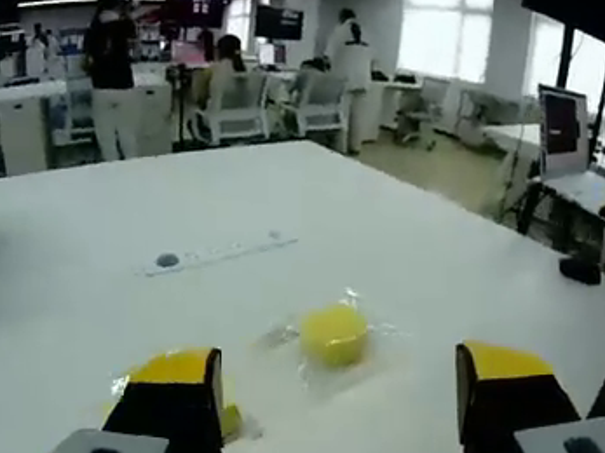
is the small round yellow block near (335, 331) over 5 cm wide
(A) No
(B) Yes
B
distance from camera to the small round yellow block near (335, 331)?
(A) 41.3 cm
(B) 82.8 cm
A
